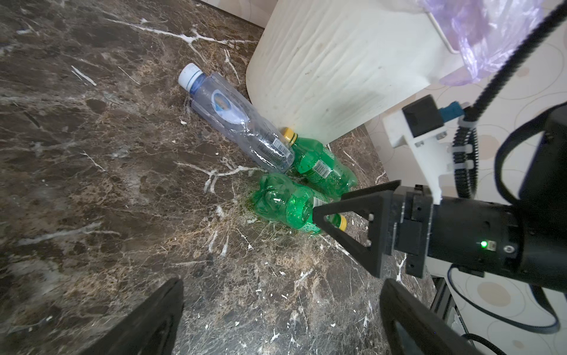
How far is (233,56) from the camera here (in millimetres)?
370

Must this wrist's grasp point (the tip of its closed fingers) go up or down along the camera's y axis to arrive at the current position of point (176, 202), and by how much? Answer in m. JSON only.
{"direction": "up", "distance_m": 0.024}

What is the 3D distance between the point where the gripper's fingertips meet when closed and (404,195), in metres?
0.123

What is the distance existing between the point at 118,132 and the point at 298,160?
240 mm

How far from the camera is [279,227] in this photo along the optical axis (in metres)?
0.299

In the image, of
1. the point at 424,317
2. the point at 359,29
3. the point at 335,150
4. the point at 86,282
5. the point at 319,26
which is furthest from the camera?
the point at 335,150

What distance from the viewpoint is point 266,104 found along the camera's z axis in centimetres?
32.9

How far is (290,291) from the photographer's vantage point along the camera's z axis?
0.274 m

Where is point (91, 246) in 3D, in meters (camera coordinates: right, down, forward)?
(-0.168, 0.057, 0.174)

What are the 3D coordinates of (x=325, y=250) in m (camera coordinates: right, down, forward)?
(0.076, 0.117, 0.339)

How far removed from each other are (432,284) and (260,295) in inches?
20.71

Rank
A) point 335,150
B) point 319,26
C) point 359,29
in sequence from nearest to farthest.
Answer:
point 359,29, point 319,26, point 335,150

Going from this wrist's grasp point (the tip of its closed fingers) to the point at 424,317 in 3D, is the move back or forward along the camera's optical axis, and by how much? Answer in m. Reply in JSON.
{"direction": "back", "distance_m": 0.025}

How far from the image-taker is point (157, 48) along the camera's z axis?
0.922ft

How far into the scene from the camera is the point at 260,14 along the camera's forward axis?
0.474m

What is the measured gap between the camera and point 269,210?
268 mm

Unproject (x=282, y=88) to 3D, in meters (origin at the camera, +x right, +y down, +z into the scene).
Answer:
(0.002, -0.124, 0.296)

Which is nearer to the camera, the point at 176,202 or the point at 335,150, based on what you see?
the point at 176,202

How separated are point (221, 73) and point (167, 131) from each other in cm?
14.9

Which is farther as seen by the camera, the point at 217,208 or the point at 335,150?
the point at 335,150

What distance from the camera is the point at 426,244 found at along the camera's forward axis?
0.158 metres

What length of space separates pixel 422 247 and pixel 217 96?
261mm

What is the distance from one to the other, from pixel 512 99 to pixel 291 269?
605 millimetres

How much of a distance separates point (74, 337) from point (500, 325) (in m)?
0.838

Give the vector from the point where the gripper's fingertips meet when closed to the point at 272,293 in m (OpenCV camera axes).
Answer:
(-0.010, 0.090, 0.164)

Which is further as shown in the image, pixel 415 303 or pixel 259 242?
pixel 259 242

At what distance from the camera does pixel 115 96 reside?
228mm
